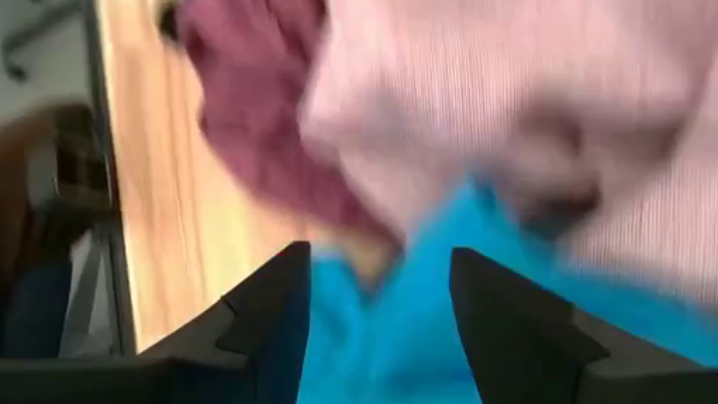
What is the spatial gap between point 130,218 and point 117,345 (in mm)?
89

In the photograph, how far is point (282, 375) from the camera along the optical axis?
0.245 ft

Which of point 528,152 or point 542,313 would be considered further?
point 528,152

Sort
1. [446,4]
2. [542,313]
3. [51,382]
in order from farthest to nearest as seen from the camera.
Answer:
1. [446,4]
2. [542,313]
3. [51,382]

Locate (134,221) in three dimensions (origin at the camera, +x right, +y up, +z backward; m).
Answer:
(-0.164, -0.014, -0.327)

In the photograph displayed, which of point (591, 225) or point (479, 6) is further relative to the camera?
point (479, 6)

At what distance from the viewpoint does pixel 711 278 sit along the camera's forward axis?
0.138 m

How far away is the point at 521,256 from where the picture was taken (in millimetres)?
153

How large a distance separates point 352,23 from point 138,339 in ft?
0.828

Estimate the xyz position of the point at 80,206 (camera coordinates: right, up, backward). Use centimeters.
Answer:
(-19.1, -0.3, -30.5)

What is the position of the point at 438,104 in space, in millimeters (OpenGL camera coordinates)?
(26, 32, -152)

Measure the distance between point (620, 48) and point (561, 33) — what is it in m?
0.021

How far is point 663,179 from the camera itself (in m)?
0.151

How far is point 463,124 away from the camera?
150 millimetres

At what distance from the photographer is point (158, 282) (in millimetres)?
307

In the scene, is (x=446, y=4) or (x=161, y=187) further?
(x=161, y=187)

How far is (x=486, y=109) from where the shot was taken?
0.148m

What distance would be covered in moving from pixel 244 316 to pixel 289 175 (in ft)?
0.640

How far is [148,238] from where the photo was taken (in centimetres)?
31.9

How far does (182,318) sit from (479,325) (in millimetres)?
250

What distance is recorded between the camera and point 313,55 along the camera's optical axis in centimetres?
22.8

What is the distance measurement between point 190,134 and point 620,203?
27.8 centimetres

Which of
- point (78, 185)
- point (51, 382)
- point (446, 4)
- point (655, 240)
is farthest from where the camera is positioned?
point (78, 185)
